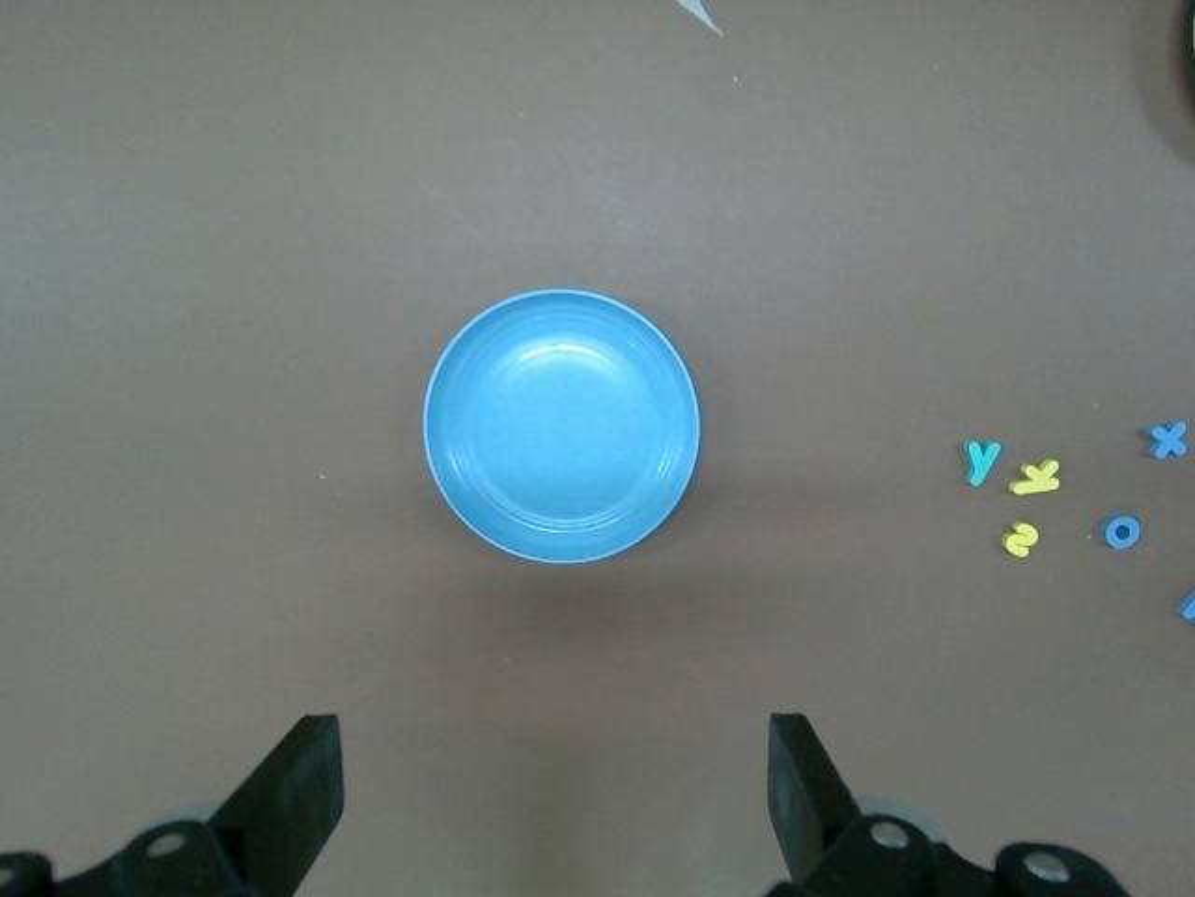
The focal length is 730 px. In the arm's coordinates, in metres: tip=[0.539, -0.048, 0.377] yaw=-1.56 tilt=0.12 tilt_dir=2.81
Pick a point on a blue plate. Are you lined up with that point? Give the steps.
Blue plate: pixel (559, 427)
Going straight down, the gripper lands at: (609, 439)
Error right in the image ≈ -0.037 m
Error up in the image ≈ 0.010 m
Image right, in the arm's axes = (cos(yaw), sin(yaw)) = (cos(-1.56), sin(-1.56)) = (0.011, -1.000)
Image up, in the arm's axes = (-sin(yaw), cos(yaw)) = (1.000, 0.011)
Move = error right × image right + error up × image up = -0.037 × (0.011, -1.000) + 0.010 × (1.000, 0.011) = (0.010, 0.037) m
New position = tip + move = (0.539, -0.048) + (0.010, 0.037) = (0.549, -0.011) m
Distance to move = √(0.010² + 0.037²) = 0.038 m
Lined up (within 0.02 m)? 0.038 ≥ 0.02, so no
